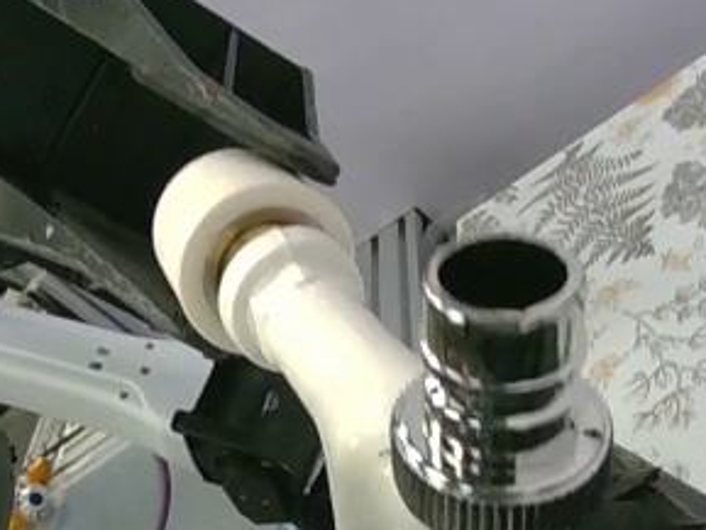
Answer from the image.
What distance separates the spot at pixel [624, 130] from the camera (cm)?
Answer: I'd say 69 cm.
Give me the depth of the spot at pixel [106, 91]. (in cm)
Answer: It's about 26 cm away.
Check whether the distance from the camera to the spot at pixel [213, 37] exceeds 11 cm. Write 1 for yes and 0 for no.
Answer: 1
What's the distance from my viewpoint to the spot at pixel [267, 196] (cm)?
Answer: Depth: 19 cm.
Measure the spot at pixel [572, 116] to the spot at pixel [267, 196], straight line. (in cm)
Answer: My estimate is 63 cm.
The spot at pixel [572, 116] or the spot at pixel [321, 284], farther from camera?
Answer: Probably the spot at pixel [572, 116].
